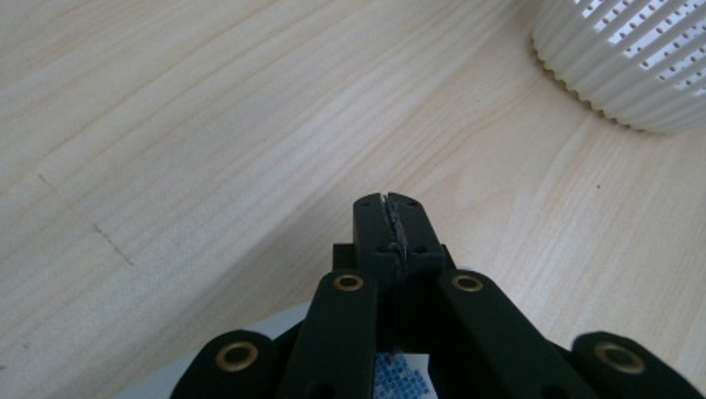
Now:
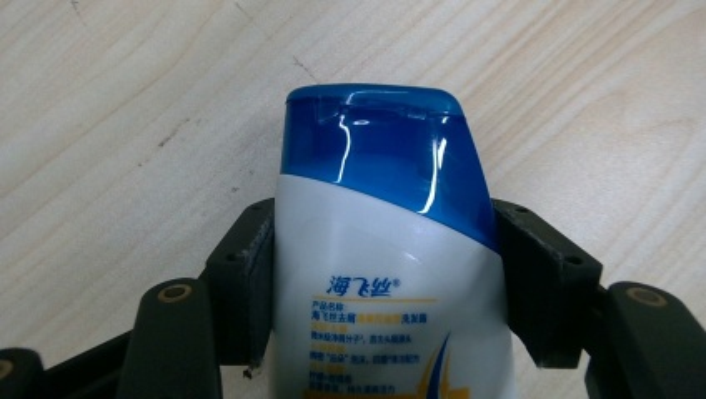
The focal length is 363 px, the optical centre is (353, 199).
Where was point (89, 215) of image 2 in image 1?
out of view
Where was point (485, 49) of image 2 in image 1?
[279, 210]
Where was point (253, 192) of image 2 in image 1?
[25, 368]
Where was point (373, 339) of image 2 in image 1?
out of view
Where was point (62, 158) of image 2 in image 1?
out of view
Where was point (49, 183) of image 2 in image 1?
out of view
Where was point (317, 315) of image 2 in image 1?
out of view
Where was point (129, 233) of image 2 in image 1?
out of view
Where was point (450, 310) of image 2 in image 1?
out of view
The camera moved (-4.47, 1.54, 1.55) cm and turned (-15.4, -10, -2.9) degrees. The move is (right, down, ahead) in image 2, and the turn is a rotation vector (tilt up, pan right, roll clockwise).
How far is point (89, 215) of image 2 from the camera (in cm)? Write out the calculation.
Same point in image 1: out of view, so can't triangulate
Depth by eye ≈ 10.9 cm
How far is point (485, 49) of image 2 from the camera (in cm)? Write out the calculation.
Same point in image 1: (279, 210)
Lens distortion: small
Corrected for the turn = (279, 210) rotated by (15.4, 10, 2.9) degrees = (345, 109)
Disparity in x = 345 - 485 = -140 px
Pixels from centre = 345 - 353 = -8 px
Depth = (focal length * move right - pixels from centre * move ahead) / disparity = (363 * (-4.47) - (-8) * 1.55) / (-140) = (-1622.61 - (-12.4)) / (-140) = -1610.21 / (-140) = 11.5 cm
